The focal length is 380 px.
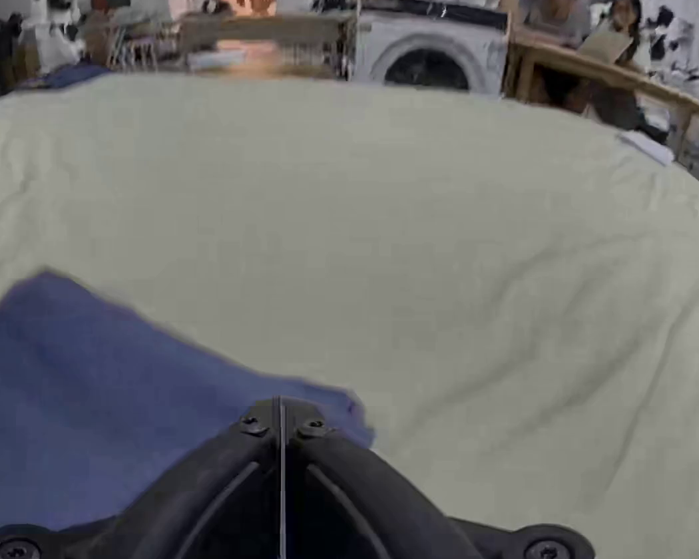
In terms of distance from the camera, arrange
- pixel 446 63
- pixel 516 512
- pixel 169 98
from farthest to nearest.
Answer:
pixel 446 63, pixel 169 98, pixel 516 512

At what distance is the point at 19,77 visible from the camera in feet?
9.300

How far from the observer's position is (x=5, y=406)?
146 millimetres

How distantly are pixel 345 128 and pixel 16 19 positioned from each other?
460.3cm

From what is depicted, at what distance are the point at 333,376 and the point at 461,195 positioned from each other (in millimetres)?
277

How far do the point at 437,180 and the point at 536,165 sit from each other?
0.209 meters

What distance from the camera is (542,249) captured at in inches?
13.40

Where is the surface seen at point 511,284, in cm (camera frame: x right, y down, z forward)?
(13.3, 0.6, 29.7)

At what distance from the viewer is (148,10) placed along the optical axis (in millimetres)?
4272

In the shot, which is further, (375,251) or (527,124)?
(527,124)

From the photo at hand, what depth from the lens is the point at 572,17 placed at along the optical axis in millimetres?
1663

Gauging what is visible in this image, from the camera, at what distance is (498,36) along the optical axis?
116.8 cm

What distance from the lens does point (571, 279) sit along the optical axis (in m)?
0.310

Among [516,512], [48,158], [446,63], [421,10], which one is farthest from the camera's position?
[446,63]

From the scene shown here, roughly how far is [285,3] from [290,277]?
6425mm

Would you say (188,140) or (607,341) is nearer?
(607,341)

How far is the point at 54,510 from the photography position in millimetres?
121

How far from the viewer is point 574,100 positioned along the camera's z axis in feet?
5.912

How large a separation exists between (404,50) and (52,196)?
4.362ft

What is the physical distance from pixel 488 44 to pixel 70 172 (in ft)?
4.666

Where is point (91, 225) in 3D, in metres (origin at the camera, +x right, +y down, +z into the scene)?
(-0.238, -0.046, 0.293)

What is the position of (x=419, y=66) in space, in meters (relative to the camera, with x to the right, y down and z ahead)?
(0.297, -0.805, 1.303)

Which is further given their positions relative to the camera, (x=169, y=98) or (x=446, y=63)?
(x=446, y=63)
